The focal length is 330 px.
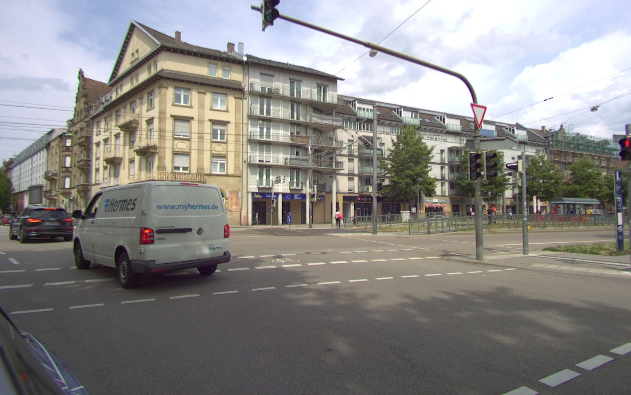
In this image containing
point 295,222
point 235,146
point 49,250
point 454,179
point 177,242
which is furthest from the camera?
point 454,179

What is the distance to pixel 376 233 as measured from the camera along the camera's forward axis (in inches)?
958

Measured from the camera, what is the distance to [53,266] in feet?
30.8

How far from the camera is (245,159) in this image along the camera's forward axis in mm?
37968

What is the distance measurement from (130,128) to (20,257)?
101 feet

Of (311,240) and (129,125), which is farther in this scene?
(129,125)

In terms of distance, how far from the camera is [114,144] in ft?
143

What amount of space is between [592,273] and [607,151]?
91.6 metres

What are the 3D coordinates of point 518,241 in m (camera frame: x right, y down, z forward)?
(11.37, 2.39, 17.90)

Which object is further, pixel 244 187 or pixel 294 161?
pixel 294 161

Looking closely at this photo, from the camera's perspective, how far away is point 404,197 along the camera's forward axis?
44779 mm

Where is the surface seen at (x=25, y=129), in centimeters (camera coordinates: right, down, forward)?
(-1675, -380, 1924)

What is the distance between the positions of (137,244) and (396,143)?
50.6 m

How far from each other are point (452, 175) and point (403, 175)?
51.1 feet

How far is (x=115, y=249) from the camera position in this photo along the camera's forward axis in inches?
239

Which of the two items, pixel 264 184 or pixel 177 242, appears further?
pixel 264 184

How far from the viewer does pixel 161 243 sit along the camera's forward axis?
5.43m

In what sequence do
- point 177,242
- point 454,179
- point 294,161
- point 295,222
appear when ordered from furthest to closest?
point 454,179 > point 295,222 > point 294,161 > point 177,242

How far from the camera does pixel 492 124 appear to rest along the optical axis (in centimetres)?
6211

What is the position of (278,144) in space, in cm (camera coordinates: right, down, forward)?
(-388, -597, 3920)

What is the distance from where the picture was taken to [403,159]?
4308 cm

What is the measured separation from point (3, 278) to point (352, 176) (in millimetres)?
43395

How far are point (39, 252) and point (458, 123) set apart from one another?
60922 mm
